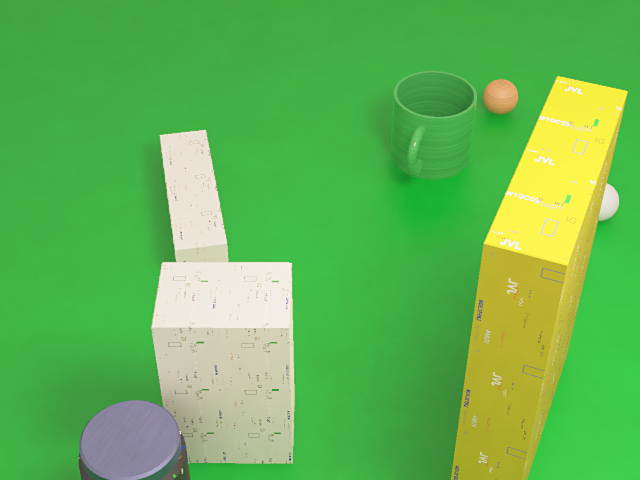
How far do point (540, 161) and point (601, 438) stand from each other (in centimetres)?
30.1

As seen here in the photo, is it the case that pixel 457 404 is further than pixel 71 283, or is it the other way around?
pixel 71 283

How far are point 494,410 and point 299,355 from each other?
0.855ft

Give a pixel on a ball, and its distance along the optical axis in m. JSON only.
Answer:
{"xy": [500, 96], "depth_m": 1.224}

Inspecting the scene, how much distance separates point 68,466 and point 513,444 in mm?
365

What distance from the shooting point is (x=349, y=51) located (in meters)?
1.35

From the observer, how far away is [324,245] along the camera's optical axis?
108.7 centimetres

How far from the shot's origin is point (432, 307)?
3.356ft

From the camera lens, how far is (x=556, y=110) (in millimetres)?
767

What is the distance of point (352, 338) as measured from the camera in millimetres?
993

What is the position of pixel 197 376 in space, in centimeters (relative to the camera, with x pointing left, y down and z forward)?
(9.2, 10.3, 81.6)

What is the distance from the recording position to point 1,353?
0.98 meters

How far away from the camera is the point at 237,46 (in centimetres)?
136.0

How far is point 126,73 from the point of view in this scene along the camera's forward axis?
1315 millimetres

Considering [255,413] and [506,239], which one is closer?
[506,239]

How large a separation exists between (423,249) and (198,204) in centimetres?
22.9

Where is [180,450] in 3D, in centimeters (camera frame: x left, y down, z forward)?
(10.3, 15.5, 79.6)

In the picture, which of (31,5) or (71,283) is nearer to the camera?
(71,283)
